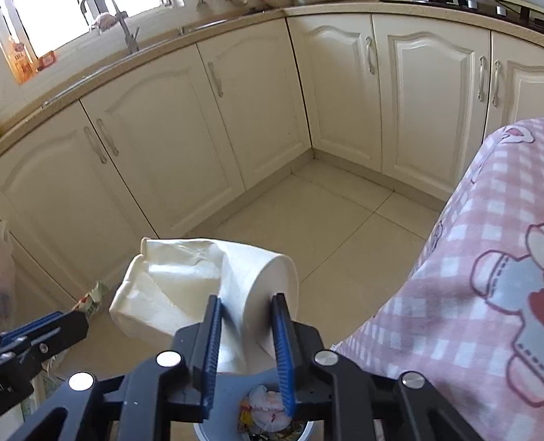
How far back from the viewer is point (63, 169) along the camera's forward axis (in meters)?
0.698

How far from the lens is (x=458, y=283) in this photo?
13.1cm

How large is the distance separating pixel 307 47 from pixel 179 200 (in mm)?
805

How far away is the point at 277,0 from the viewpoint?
1291mm

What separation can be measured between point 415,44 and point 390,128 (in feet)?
1.180

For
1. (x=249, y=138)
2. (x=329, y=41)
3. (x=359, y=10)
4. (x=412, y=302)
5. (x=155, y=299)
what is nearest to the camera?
(x=155, y=299)

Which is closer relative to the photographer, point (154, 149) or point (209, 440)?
point (209, 440)

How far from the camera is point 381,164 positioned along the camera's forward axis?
45.04 inches

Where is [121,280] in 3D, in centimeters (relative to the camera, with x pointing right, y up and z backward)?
(-58.4, -23.3, -100.0)

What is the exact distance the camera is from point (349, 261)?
97.7 centimetres

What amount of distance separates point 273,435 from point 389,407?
697mm

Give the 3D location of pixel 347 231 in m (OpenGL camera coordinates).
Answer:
(0.289, -0.040, -1.079)

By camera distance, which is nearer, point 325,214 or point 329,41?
point 329,41

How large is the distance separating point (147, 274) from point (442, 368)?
0.163 metres

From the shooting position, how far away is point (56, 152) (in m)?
0.662

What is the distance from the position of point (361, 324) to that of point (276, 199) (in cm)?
68.3

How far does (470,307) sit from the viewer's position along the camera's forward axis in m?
0.119

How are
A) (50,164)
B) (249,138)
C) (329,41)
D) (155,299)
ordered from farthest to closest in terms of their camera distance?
(249,138)
(329,41)
(50,164)
(155,299)

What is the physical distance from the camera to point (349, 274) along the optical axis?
93.9 centimetres

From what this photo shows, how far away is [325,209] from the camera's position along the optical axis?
1.194 metres

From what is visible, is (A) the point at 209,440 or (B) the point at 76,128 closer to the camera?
(A) the point at 209,440

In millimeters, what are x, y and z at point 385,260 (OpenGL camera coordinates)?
(396, -137, -948)

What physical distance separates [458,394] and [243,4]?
1.821 metres
